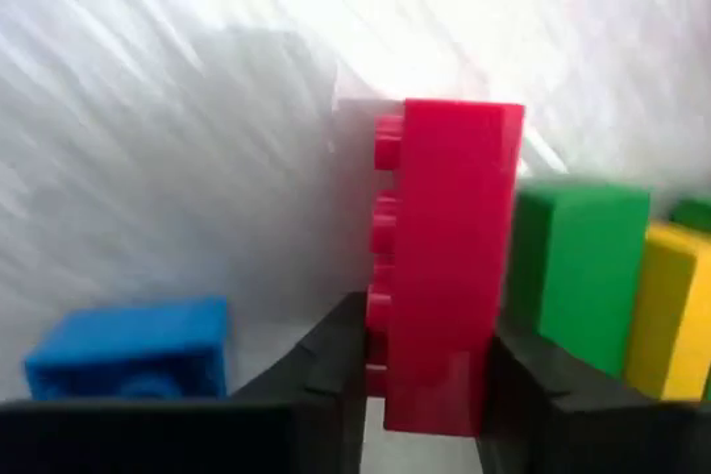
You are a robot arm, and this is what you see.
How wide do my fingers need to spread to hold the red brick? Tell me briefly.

About 0.025 m.

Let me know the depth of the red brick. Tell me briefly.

Roughly 0.076 m.

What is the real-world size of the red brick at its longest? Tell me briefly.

I'd guess 0.063 m.

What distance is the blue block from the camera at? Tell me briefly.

About 0.080 m.

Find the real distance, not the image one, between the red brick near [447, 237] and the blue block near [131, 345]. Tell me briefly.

Best guess: 0.062 m.

